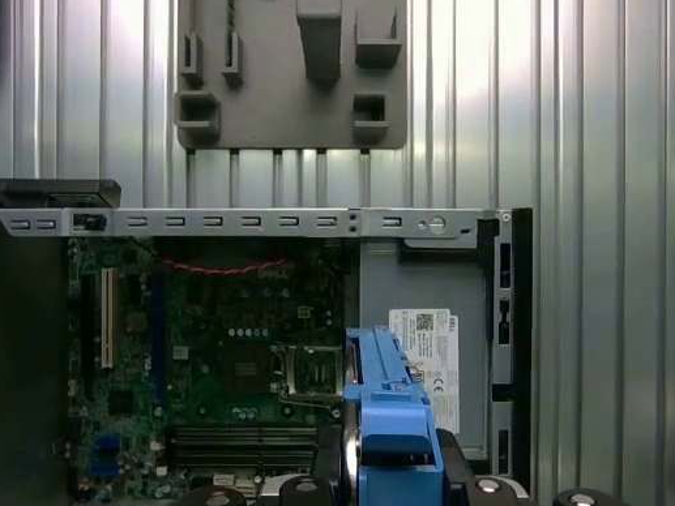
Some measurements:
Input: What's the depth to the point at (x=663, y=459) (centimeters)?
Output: 46.7
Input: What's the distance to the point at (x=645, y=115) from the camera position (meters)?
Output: 0.469
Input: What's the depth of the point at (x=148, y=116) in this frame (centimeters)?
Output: 47.2
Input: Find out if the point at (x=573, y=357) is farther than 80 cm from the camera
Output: No.
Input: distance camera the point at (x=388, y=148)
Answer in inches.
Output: 18.4
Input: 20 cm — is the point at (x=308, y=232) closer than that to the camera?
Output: No.
